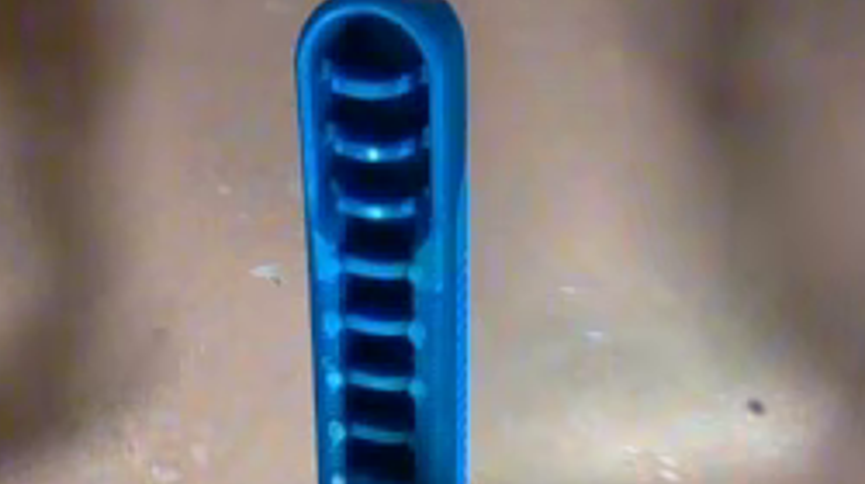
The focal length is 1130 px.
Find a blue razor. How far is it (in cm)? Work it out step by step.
Position in the image: (375, 305)
Edges: (316, 416), (465, 416)
Apparent size = 465 - 316 = 149 px
Actual size ≈ 1.1 cm
Depth = focal length * actual size / apparent size = 1130 * 1.1 / 149 = 8.3 cm
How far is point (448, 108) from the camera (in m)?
0.074
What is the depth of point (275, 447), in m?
0.154
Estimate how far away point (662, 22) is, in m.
0.140
